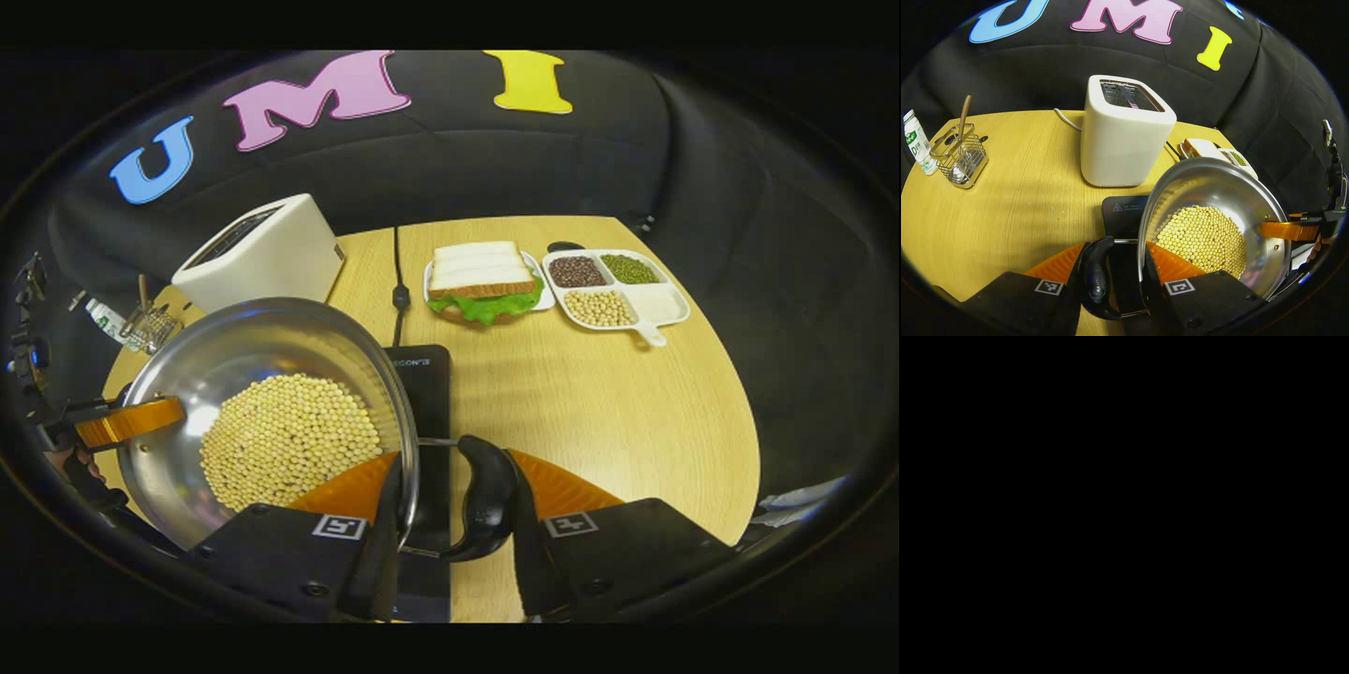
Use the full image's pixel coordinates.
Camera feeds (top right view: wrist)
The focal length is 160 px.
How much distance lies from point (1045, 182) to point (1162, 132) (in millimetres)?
224

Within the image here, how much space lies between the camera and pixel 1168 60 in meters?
0.47

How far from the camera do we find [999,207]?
0.21m

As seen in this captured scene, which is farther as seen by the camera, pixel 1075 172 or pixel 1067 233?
pixel 1075 172

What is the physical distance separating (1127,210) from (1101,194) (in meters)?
0.10

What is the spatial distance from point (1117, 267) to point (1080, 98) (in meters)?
0.61

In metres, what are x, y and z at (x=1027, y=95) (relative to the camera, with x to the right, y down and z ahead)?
(-0.355, -0.308, 0.457)

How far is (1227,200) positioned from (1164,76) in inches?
22.33

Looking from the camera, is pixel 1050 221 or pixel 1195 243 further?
pixel 1050 221

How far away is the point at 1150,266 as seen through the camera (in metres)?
0.09

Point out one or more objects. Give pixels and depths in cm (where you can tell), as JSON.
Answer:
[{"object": "round stainless-steel pot", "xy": [1219, 198], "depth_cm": 22.2}, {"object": "black handle", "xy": [1096, 280], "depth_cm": 7.5}, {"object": "round light wooden table", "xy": [1020, 203], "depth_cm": 22.8}, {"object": "wire utensil basket", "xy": [961, 155]}, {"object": "flat black induction cooktop", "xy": [1125, 213], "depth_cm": 19.6}, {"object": "small white bottle", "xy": [917, 144]}]

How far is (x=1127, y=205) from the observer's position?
0.20 meters

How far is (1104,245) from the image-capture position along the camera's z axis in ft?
0.37

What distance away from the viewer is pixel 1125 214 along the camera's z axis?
7.70 inches

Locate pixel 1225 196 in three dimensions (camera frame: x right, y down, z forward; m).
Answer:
(0.163, 0.050, 0.220)

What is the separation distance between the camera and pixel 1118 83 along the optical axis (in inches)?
11.82

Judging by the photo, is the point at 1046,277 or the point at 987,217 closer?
the point at 1046,277

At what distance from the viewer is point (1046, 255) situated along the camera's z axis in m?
0.18
